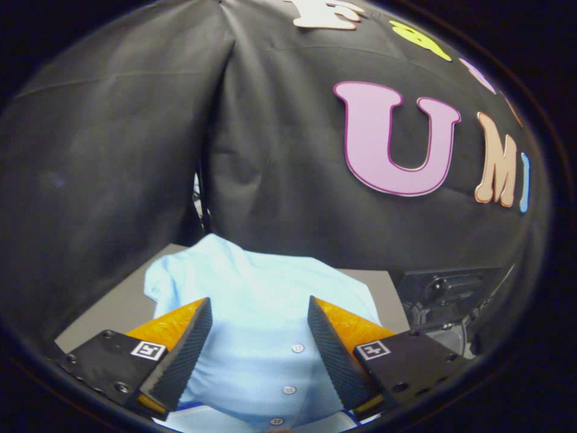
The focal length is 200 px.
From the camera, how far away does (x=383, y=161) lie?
0.396 m

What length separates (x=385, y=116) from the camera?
345 mm

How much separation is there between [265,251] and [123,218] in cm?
39.2

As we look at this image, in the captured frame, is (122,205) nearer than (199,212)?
Yes

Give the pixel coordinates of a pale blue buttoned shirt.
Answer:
(261, 300)

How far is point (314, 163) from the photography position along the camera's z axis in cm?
43.5

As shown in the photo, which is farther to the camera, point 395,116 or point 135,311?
point 395,116

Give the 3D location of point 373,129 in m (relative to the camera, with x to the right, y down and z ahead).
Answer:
(0.193, -0.219, 0.368)

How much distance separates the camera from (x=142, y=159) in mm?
243

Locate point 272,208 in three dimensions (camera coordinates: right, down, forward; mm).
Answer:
(-39, -24, 492)

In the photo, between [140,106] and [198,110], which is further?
[198,110]

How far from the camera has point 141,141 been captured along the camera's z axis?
23.0 cm

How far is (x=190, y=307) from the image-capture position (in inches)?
4.51

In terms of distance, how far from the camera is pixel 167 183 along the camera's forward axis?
0.310 meters

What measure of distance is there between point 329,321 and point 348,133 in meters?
0.415

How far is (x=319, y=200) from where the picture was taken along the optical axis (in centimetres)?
47.4

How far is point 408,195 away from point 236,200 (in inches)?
16.78

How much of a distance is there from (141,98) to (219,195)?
12.91 inches
